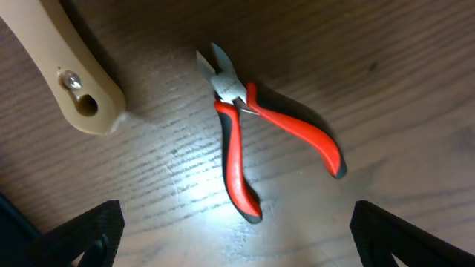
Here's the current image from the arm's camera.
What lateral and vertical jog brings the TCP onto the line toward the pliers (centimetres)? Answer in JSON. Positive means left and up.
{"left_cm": 0.2, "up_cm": 3.9}
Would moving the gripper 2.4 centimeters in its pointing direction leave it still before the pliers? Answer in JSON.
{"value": true}
